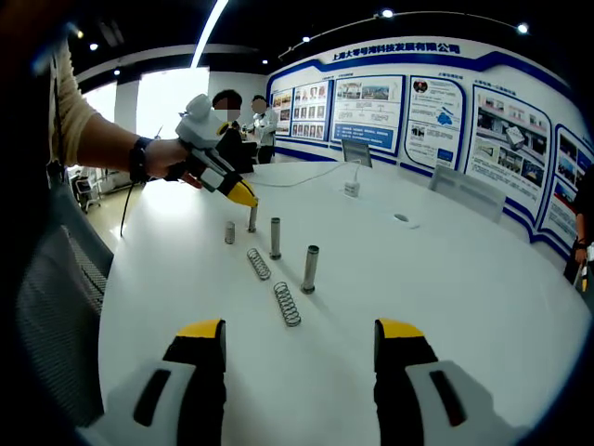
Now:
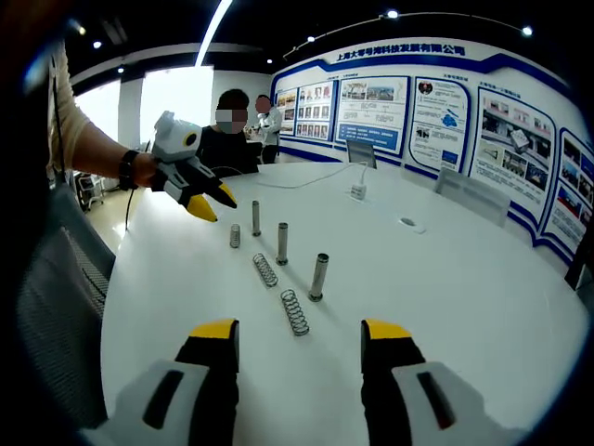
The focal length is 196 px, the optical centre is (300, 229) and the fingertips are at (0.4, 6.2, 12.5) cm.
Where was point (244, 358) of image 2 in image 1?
[235, 355]
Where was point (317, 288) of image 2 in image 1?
[309, 280]
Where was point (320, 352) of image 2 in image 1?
[312, 344]
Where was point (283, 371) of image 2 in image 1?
[275, 363]
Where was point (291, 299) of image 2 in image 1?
[284, 291]
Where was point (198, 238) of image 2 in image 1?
[194, 235]
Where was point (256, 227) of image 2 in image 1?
[252, 224]
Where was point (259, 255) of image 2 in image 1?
[252, 250]
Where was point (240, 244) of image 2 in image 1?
[234, 240]
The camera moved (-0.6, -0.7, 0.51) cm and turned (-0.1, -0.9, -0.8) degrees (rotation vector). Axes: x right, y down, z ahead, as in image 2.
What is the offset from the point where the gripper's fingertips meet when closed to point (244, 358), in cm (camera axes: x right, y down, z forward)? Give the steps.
In image 1: (235, 355)
Lens distortion: too large to triangulate
Depth by eye ~ 13.8 cm
Right of the camera ~ -4.8 cm
Down from the camera ~ 11.1 cm
From the fingertips = (right, down, depth) - fingertips = (-4.8, 11.1, 13.8) - (0.4, 6.2, 12.5) = (-5.2, 4.9, 1.3) cm
Is that point where the fingertips would close? no
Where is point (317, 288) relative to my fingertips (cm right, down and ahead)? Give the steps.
In image 1: (309, 280)
Lens distortion: small
With the camera's turn undone = (309, 280) rotated by (0.1, 0.9, 0.8) degrees = (311, 280)
Parallax in y = 280 - 288 = -8 px, too small to triangulate
Depth by eye ~ 20.1 cm
Right of the camera ~ 1.9 cm
Down from the camera ~ 6.3 cm
From the fingertips = (right, down, depth) - fingertips = (1.9, 6.3, 20.1) - (0.4, 6.2, 12.5) = (1.5, 0.1, 7.6) cm
Is that point where the fingertips would close? no
